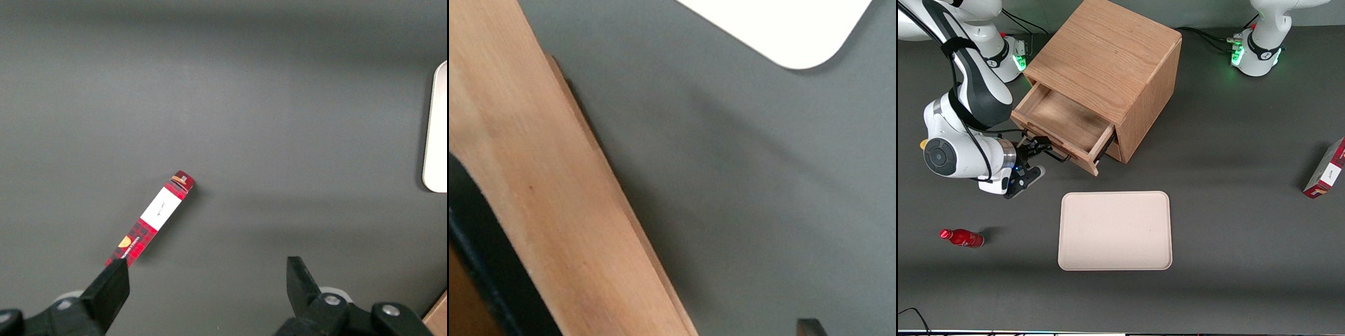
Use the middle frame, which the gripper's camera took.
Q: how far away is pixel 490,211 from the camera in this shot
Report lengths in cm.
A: 11.2 centimeters
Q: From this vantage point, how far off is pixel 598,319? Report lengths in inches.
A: 7.1 inches
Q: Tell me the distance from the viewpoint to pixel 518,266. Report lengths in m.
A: 0.114 meters
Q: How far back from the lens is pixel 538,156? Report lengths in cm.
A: 18.7 centimeters
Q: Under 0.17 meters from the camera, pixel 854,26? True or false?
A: false
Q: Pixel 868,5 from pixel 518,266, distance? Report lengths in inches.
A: 11.1 inches
